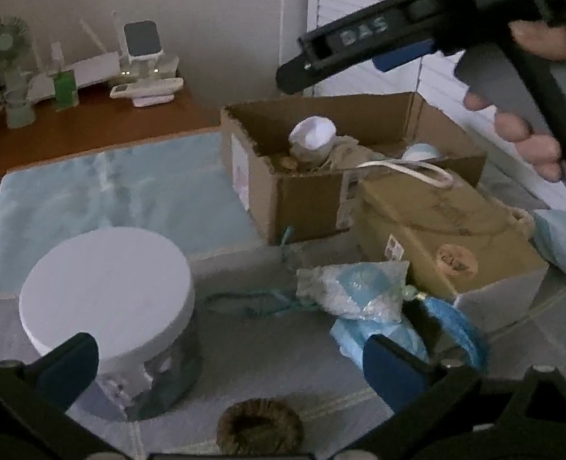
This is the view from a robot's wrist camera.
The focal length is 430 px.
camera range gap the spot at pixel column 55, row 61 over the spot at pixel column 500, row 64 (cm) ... 47.1
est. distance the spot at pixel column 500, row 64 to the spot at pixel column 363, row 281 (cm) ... 15.0
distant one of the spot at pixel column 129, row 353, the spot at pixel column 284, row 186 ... spot at pixel column 284, row 186
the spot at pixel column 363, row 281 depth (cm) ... 25.9
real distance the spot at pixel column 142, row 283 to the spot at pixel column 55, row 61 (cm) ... 63.7
